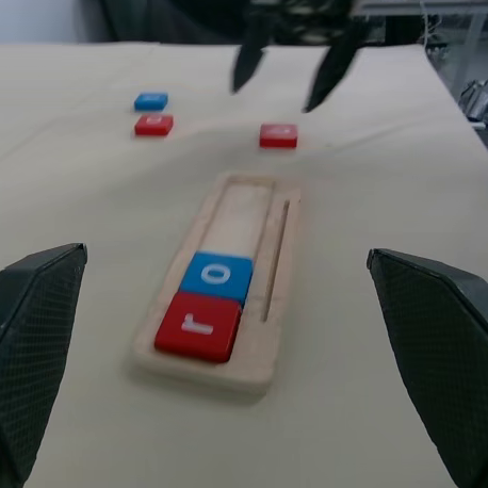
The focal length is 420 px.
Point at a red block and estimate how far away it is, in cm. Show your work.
Pixel: (199, 325)
Opposite edges: (164, 318), (235, 334)
Apparent size = √((235 - 164)² + (334 - 318)²) = 73 px
Actual size ≈ 3.0 cm
Depth = focal length × actual size / apparent size = 420 × 3.0 / 73 = 17.3 cm
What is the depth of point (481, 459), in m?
0.064
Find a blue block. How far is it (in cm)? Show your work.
Pixel: (217, 275)
Opposite edges: (187, 267), (250, 282)
Apparent size = √((250 - 187)² + (282 - 267)²) = 65 px
Actual size ≈ 3.0 cm
Depth = focal length × actual size / apparent size = 420 × 3.0 / 65 = 19.4 cm
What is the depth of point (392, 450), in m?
0.126
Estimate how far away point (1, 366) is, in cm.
6.0
